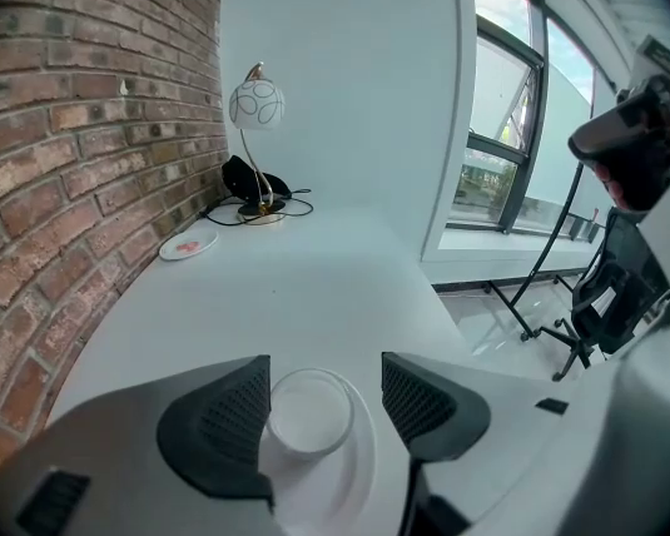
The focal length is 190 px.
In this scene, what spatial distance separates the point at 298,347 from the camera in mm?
220

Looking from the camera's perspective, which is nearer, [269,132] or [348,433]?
[348,433]

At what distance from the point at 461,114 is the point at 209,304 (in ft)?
4.023

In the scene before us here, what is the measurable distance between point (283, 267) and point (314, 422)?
0.847 feet

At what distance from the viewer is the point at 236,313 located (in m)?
0.254

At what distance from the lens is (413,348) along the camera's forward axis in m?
0.220

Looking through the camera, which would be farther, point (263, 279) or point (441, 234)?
point (441, 234)

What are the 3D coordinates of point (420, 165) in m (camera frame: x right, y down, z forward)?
(0.428, -0.509, 0.833)

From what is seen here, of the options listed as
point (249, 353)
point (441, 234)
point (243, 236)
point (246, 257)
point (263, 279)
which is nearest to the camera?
point (249, 353)

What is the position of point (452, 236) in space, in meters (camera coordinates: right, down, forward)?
(0.889, -0.239, 1.290)

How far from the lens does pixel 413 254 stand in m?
1.146

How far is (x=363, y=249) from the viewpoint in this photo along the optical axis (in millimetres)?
409

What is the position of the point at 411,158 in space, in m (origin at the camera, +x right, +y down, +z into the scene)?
(0.374, -0.533, 0.810)

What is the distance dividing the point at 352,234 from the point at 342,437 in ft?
1.331

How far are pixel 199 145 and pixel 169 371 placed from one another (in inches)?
27.07

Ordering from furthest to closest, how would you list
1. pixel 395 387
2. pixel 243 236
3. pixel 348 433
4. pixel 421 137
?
pixel 421 137 → pixel 243 236 → pixel 348 433 → pixel 395 387

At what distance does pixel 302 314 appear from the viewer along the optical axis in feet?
0.857

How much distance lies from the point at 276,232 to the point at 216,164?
48.0cm

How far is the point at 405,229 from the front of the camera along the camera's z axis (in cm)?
103.4

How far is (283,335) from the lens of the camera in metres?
0.233

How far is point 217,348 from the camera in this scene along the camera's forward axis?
0.679 ft

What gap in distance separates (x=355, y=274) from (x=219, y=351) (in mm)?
242

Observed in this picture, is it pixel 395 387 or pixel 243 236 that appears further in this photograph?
pixel 243 236
